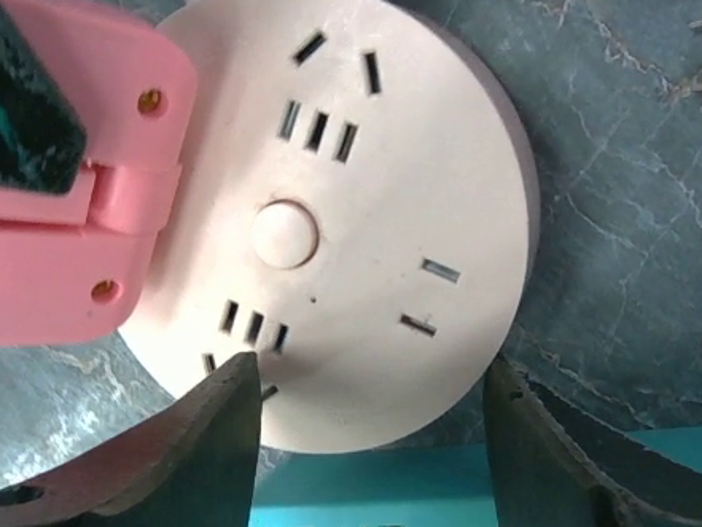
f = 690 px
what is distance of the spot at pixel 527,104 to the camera 15.6 cm
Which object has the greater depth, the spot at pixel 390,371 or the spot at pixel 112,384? the spot at pixel 112,384
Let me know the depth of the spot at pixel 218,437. 10.8 cm
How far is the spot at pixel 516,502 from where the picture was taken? 10.9 cm
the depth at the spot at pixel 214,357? 15.8 cm
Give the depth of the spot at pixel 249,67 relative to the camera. 14.1 cm
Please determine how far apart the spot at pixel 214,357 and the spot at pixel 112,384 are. 6.5 cm
